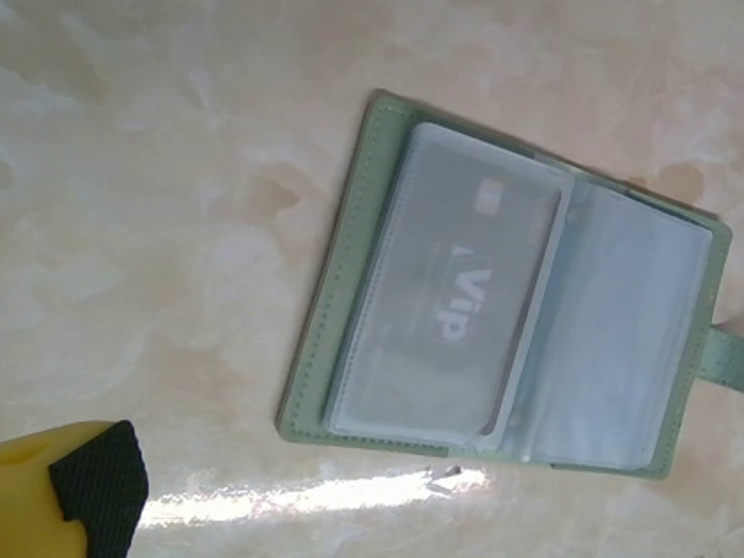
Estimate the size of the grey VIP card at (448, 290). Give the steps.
Real size: about 9.4 cm
Endpoints: (405, 437), (491, 145)
Size in the image = sqrt((491 - 405)^2 + (437 - 145)^2) = 304 px
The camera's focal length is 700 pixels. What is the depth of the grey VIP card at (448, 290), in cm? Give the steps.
Distance from the camera = focal length * real size / size in the image = 700 * 9.4 / 304 = 21.6 cm
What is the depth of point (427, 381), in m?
0.216
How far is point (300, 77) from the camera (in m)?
0.196
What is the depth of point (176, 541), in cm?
19.1
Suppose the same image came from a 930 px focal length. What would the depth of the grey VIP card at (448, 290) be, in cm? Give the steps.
Distance from the camera = focal length * real size / size in the image = 930 * 9.4 / 304 = 28.8 cm
